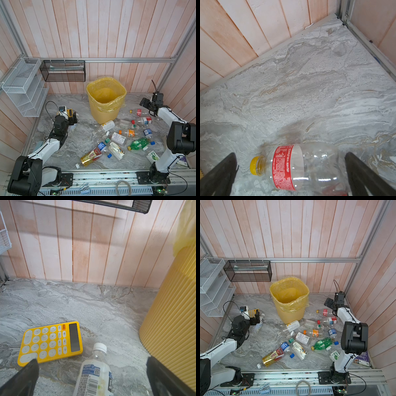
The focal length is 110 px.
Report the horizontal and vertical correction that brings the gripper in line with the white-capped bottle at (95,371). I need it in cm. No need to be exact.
Slide 0 cm right and 10 cm down.

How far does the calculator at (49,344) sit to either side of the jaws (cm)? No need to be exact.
Roughly 10 cm left for the calculator at (49,344).

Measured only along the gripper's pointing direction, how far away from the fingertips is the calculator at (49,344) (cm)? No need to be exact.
Estimated 12 cm.

